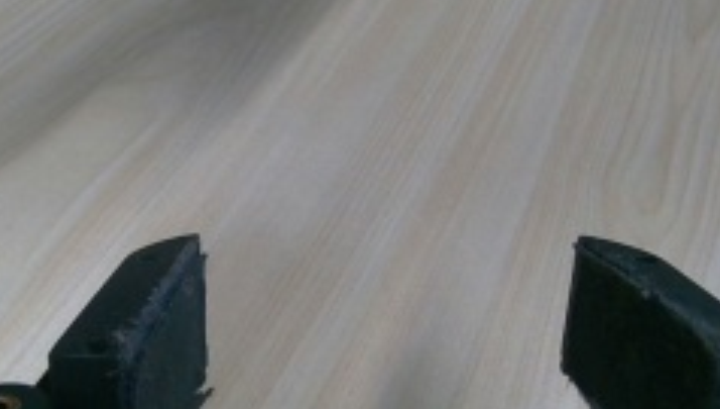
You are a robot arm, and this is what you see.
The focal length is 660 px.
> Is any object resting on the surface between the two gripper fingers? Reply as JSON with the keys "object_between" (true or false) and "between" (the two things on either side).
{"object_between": false, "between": ["left gripper finger", "right gripper finger"]}
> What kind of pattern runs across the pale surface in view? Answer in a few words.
Streaky wood grain
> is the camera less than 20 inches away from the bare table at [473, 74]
yes
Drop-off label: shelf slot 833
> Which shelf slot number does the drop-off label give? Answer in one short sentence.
The label gives shelf slot 833.
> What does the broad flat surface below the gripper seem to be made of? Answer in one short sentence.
It seems to be made of wood or a wood-look laminate.
